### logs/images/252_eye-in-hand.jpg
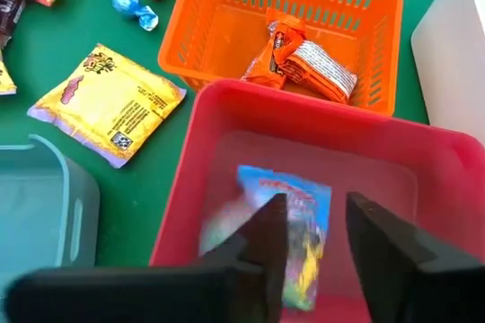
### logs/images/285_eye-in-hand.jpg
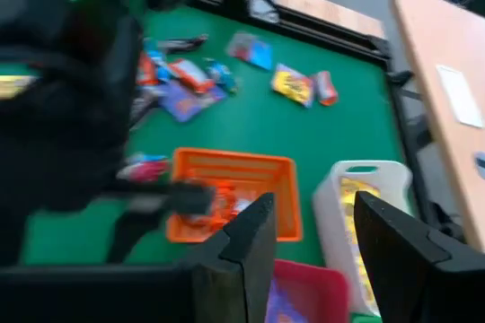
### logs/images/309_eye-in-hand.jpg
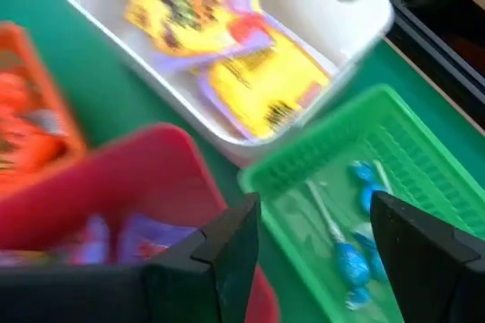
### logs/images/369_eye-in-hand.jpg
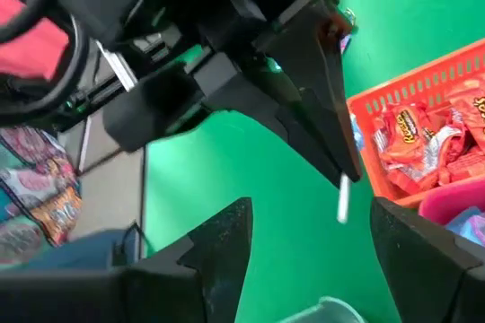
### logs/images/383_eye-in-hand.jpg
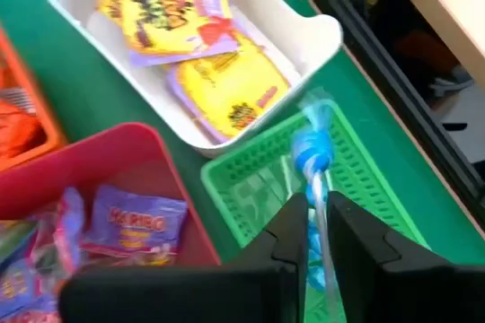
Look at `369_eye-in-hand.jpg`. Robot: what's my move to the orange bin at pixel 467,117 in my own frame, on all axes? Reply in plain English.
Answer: The TCP reaches the orange bin at pixel 467,117 after a tool-frame translation of 0.141 m to the right, 0.005 m up and 0.145 m forward.
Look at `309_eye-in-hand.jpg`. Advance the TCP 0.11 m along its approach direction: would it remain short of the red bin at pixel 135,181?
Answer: Nope
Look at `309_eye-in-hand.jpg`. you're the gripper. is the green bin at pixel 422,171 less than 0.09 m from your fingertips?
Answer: Nope
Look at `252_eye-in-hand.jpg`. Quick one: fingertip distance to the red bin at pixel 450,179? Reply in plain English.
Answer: Measured at the fingertips, my distance to the red bin at pixel 450,179 is 0.145 m.
